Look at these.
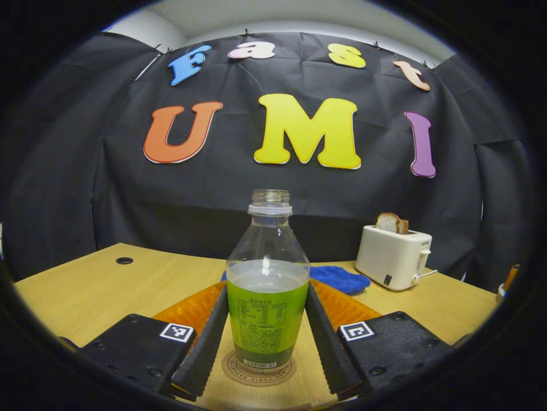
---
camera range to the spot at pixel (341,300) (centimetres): 9.5
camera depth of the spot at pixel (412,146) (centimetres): 51.1
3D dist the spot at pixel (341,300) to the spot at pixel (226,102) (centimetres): 65.0
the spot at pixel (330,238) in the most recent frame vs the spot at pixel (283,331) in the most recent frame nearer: spot at pixel (283,331) in the most recent frame
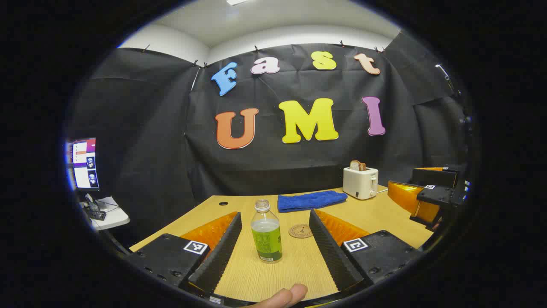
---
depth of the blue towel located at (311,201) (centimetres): 55.6
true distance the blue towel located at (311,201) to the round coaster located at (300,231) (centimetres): 22.4
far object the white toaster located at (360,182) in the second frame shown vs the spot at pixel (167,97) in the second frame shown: spot at pixel (167,97) in the second frame shown
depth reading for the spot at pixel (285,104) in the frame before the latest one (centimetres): 49.0
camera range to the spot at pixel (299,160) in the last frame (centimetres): 72.9
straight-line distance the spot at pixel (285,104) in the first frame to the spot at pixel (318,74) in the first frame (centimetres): 23.7
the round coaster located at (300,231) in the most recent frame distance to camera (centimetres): 35.2
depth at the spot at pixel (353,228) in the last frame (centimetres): 8.8
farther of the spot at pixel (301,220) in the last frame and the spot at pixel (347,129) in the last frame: spot at pixel (347,129) in the last frame
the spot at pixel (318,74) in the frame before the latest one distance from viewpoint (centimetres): 49.6
